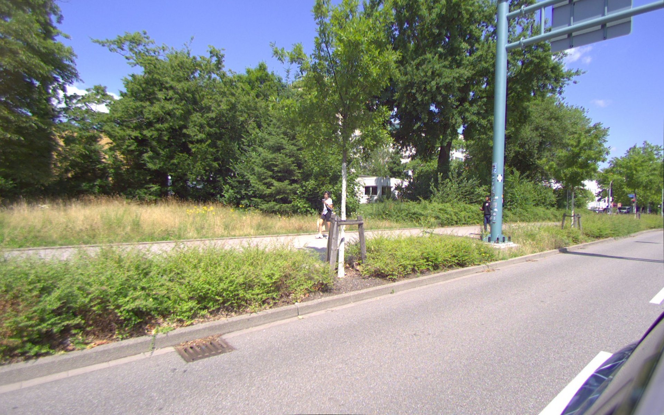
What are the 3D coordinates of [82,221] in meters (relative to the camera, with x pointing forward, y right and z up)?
(9.92, -7.09, -0.50)

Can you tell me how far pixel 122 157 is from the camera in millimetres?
21069

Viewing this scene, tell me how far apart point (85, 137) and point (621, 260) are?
23.6 m

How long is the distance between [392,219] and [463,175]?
6675mm

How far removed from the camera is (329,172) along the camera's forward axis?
17.2 meters

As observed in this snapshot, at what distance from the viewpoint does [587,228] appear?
15.6 metres

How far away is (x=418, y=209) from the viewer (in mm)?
18044

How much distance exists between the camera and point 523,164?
32564 mm

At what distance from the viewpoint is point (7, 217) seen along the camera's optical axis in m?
9.67

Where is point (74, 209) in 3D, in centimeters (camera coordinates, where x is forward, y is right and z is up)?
(1138, -839, -18)

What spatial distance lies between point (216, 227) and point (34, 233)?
4.64 meters

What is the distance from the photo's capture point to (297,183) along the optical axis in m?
18.2

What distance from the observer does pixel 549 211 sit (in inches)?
1122

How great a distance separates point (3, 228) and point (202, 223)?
5.16 meters

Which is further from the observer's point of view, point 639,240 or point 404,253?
point 639,240

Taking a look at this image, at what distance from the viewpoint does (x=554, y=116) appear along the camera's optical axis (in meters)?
31.2

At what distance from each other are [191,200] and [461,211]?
16189mm

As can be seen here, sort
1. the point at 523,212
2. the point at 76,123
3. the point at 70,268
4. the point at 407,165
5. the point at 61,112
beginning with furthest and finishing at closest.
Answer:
the point at 407,165, the point at 523,212, the point at 61,112, the point at 76,123, the point at 70,268

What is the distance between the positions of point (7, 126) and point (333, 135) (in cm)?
1120

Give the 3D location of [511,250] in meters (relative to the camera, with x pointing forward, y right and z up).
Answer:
(9.79, 5.24, -1.30)

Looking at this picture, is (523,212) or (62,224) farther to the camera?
(523,212)

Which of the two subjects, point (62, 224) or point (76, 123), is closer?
point (62, 224)

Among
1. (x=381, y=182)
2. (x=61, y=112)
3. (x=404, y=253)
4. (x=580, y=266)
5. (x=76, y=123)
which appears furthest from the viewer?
(x=381, y=182)
